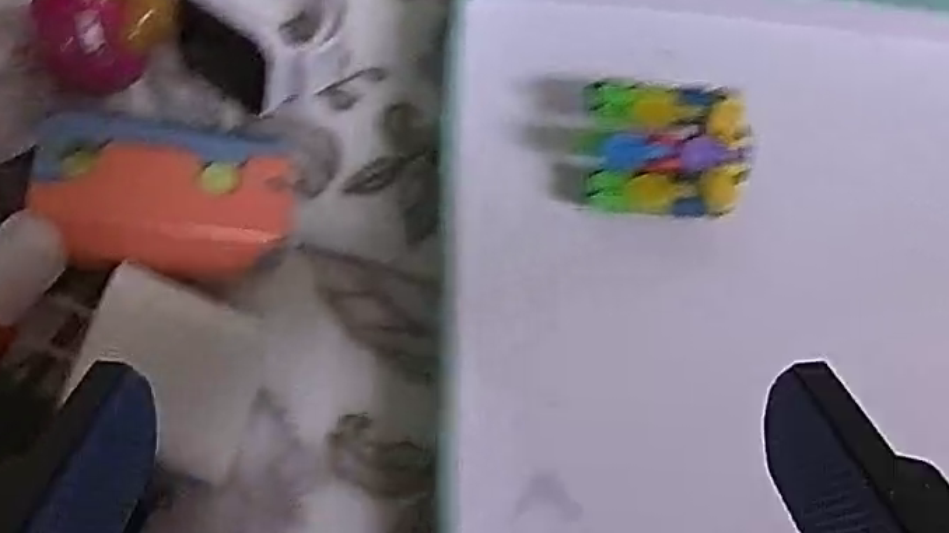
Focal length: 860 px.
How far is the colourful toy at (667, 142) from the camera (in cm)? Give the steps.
True size ≈ 3.4 cm
Edge pixels: (661, 214), (672, 87)
Size in pixels = √((672 − 661)² + (214 − 87)²) = 127 px
Depth = focal length × true size ÷ size in pixels = 860 × 3.4 ÷ 127 = 23.0 cm
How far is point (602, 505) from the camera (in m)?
0.203
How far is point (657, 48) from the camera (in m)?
0.275
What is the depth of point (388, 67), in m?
0.266
